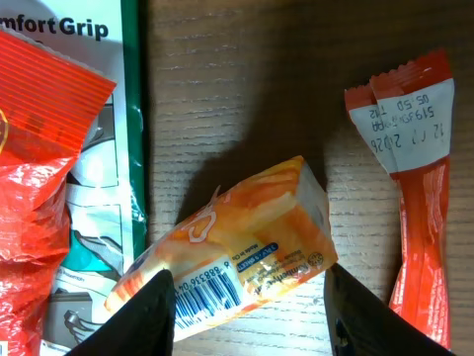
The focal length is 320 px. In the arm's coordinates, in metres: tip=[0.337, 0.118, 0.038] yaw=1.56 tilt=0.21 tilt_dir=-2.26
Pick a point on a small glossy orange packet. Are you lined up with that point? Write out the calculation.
Small glossy orange packet: pixel (250, 247)
Where the gripper would land: (241, 294)
Offset right in the picture: about 0.003 m
Offset up in the picture: about 0.016 m
Picture right, in the arm's axes = (cos(yaw), sin(yaw)) = (cos(1.56), sin(1.56)) = (0.011, 1.000)
Picture up, in the arm's axes = (-sin(yaw), cos(yaw)) = (-1.000, 0.011)
Move = offset right * picture right + offset up * picture up = 0.003 * (0.011, 1.000) + 0.016 * (-1.000, 0.011) = (-0.016, 0.003) m
Goal = tip + move = (0.337, 0.118) + (-0.016, 0.003) = (0.321, 0.121) m
Distance to move = sqrt((-0.016)^2 + 0.003^2) = 0.016 m
Lined up (within 0.02 m)? 0.016 < 0.02, so yes
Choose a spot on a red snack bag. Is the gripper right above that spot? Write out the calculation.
Red snack bag: pixel (18, 100)
Where the gripper would land: (241, 294)
Offset right in the picture: about -0.071 m
Offset up in the picture: about 0.055 m
Picture right, in the arm's axes = (cos(yaw), sin(yaw)) = (cos(1.56), sin(1.56)) = (0.011, 1.000)
Picture up, in the arm's axes = (-sin(yaw), cos(yaw)) = (-1.000, 0.011)
Move = offset right * picture right + offset up * picture up = -0.071 * (0.011, 1.000) + 0.055 * (-1.000, 0.011) = (-0.056, -0.070) m
Goal = tip + move = (0.337, 0.118) + (-0.056, -0.070) = (0.281, 0.048) m
Distance to move = sqrt((-0.056)^2 + (-0.070)^2) = 0.090 m
Lined up (within 0.02 m)? 0.090 >= 0.02, so no
